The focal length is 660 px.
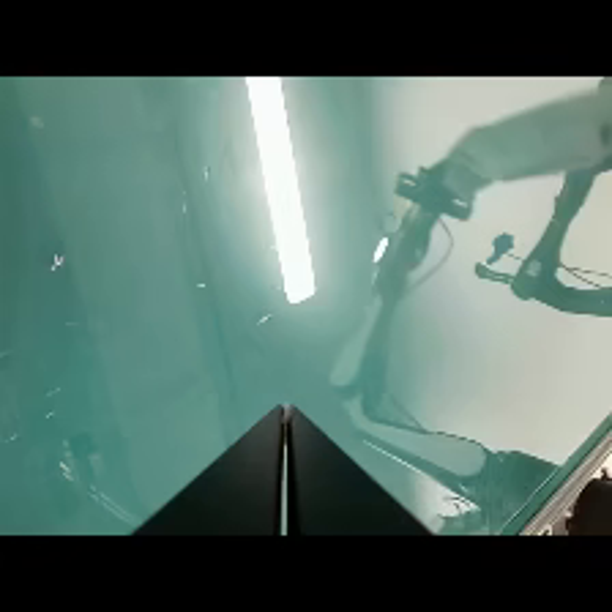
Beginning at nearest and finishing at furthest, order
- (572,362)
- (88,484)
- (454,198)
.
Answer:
(88,484) < (454,198) < (572,362)

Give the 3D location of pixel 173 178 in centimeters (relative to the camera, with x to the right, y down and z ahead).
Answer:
(-5.9, -7.3, 34.8)

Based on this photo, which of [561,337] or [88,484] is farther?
[561,337]

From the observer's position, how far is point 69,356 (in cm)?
32.8

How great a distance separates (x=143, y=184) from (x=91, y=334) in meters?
0.08

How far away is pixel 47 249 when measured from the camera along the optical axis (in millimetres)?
311

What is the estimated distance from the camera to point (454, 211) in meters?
0.52

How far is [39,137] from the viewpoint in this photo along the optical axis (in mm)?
299

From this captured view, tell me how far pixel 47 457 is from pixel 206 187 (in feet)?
0.54

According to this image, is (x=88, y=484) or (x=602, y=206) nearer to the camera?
(x=88, y=484)

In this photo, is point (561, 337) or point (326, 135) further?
point (561, 337)

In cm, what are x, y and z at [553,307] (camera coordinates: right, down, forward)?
(26.9, -1.0, 66.0)

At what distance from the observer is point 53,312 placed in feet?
1.04

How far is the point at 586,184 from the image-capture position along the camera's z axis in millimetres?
654

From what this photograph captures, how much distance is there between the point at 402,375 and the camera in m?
0.51

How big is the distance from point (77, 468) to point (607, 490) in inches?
25.33

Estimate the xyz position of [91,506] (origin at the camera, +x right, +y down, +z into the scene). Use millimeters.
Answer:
(-103, 102, 351)

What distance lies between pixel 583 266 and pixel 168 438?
19.88 inches

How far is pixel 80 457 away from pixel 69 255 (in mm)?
106

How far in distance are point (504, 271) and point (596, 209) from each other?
176mm

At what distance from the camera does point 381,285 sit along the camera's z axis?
18.77 inches

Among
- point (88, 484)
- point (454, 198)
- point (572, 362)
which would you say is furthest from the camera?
point (572, 362)

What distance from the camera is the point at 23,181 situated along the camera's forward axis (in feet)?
0.98
